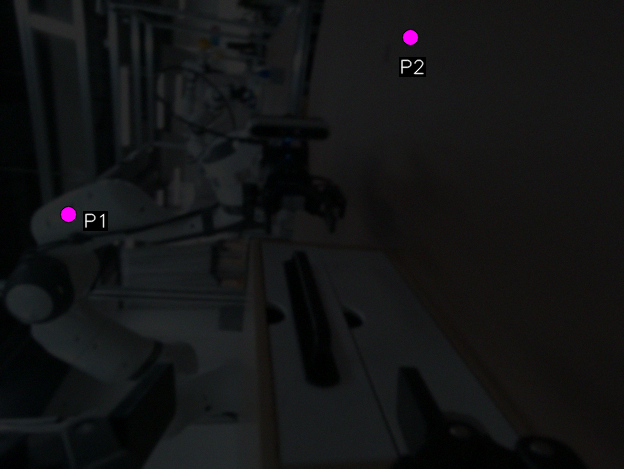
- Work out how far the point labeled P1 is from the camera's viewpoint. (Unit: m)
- roughly 0.628 metres
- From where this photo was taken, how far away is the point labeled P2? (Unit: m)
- roughly 0.550 metres
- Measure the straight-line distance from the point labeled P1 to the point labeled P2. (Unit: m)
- roughly 0.613 metres
